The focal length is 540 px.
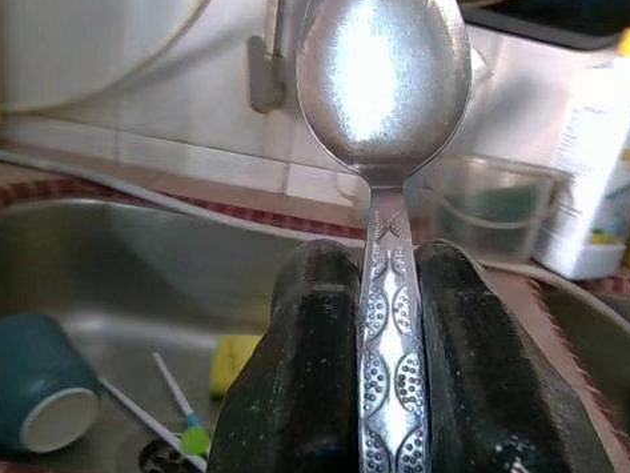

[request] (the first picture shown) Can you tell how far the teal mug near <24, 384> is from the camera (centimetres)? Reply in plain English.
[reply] Roughly 39.6 cm from the viewpoint.
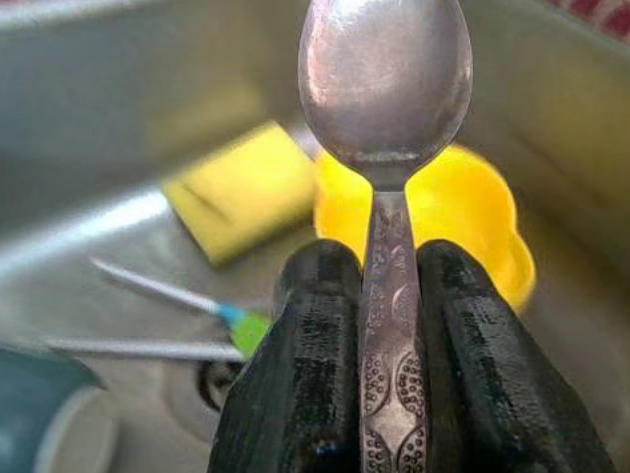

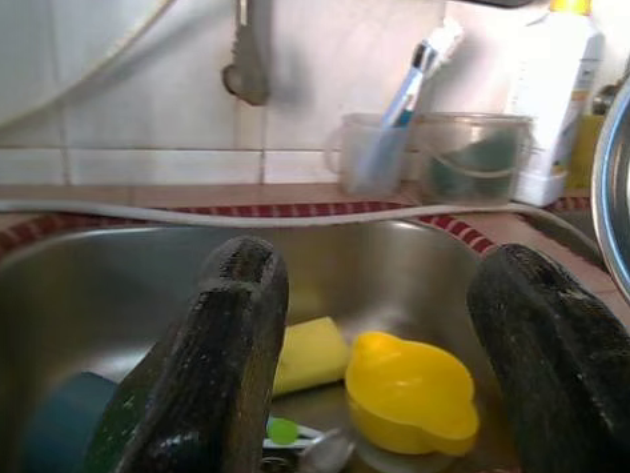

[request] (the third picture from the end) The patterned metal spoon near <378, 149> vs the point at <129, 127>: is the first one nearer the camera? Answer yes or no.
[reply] yes
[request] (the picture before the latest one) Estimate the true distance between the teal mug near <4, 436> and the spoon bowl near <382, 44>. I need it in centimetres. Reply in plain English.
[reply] Straight line: 20.8 cm.
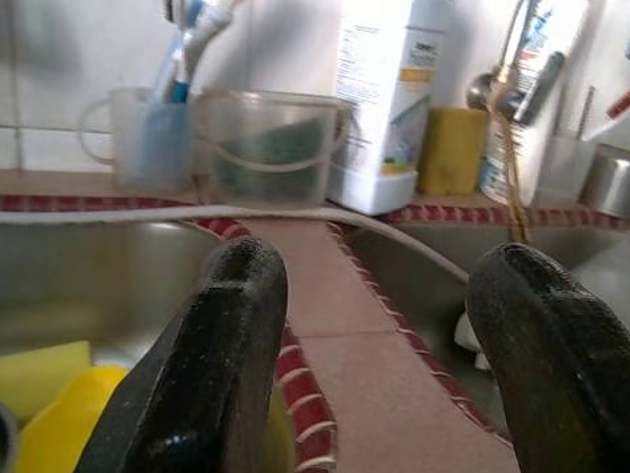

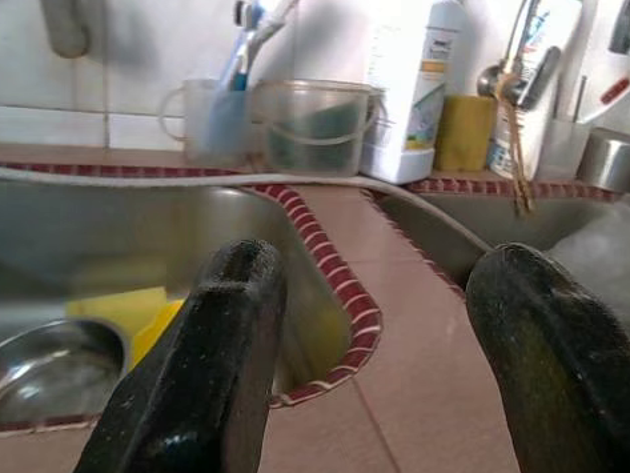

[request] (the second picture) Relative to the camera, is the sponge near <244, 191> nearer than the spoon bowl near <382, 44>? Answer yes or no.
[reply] no
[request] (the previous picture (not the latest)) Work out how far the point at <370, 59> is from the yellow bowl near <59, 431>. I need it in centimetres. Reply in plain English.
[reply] Looks like 34.5 cm.
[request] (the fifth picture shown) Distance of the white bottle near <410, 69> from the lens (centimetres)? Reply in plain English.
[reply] That's 51.1 cm.
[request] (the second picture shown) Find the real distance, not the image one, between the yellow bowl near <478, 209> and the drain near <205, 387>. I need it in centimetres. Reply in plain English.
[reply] About 17.7 cm.
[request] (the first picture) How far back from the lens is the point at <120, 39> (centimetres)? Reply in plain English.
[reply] 53.8 cm.
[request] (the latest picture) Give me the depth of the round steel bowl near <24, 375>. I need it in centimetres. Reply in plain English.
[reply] The round steel bowl near <24, 375> sits about 45.7 cm away.
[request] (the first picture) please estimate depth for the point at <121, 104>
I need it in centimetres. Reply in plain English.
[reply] Estimated at 56.3 cm.
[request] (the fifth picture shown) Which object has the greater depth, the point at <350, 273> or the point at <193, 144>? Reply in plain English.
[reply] That would be the point at <193, 144>.
